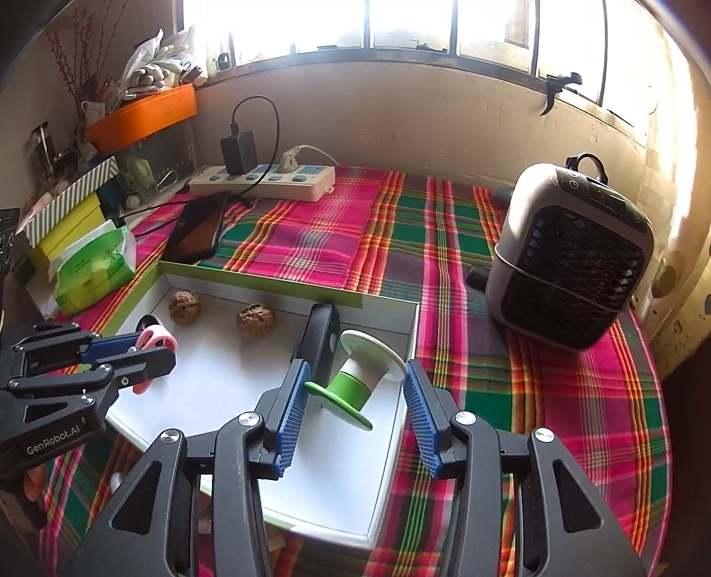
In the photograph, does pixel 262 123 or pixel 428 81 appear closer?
pixel 428 81

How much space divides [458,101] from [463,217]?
0.211m

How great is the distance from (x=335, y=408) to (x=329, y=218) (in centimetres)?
25.9

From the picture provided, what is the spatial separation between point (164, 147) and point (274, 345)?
0.517 metres

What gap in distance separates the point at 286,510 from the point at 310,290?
0.474 feet

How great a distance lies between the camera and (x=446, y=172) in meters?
0.427

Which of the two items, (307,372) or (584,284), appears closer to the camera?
(307,372)

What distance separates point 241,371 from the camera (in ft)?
0.584

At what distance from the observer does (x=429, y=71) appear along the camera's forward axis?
30.7cm

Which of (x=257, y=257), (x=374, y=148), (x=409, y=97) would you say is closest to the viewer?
(x=257, y=257)

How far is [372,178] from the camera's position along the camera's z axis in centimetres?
40.3

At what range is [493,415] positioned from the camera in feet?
0.501

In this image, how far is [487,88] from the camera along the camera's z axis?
11.70 inches

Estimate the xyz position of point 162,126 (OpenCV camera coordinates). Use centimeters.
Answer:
(-35.5, -31.9, 33.8)

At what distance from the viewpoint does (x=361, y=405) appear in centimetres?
10.4

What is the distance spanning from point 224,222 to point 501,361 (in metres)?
0.348

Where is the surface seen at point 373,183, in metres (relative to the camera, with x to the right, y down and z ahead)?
(0.029, -0.173, 0.389)

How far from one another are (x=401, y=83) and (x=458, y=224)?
263mm

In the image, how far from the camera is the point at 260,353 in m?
0.188

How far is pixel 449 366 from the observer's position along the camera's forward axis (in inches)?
7.14

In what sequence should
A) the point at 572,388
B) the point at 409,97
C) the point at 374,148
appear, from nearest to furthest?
the point at 572,388, the point at 409,97, the point at 374,148

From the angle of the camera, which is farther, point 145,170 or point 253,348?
point 145,170

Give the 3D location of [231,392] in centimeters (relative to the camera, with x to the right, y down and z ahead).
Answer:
(-8.4, 6.5, 16.7)
